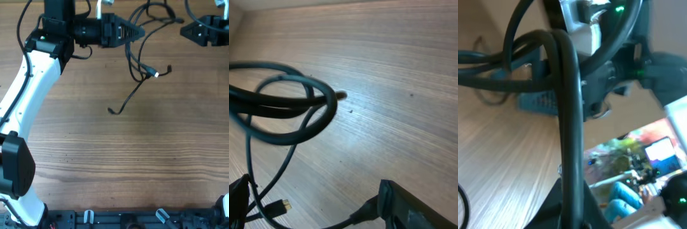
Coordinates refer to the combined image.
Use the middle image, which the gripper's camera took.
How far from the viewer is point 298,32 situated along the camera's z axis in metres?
0.590

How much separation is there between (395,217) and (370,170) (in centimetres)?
27.8

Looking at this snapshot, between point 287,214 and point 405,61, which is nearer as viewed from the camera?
point 405,61

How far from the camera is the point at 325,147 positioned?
1.375 ft

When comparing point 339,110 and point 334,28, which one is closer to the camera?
point 339,110

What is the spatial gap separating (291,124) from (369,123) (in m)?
0.208

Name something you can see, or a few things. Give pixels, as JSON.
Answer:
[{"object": "gold-tipped plug", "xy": [285, 204]}]

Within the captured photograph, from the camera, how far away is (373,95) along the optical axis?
394mm

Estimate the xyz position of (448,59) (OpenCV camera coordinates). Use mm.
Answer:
(161, -86, 343)

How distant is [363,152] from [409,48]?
0.203 m

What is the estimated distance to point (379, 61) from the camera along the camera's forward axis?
0.410m

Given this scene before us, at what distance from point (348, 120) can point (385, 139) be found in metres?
0.085

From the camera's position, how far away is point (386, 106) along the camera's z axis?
0.375 metres

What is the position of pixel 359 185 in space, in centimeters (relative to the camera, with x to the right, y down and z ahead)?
(2.6, 12.1, 35.8)

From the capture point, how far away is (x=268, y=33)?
2.263 feet

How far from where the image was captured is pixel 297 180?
43.4cm

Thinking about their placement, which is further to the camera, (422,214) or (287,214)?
(287,214)

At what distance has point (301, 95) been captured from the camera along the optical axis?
50.0cm
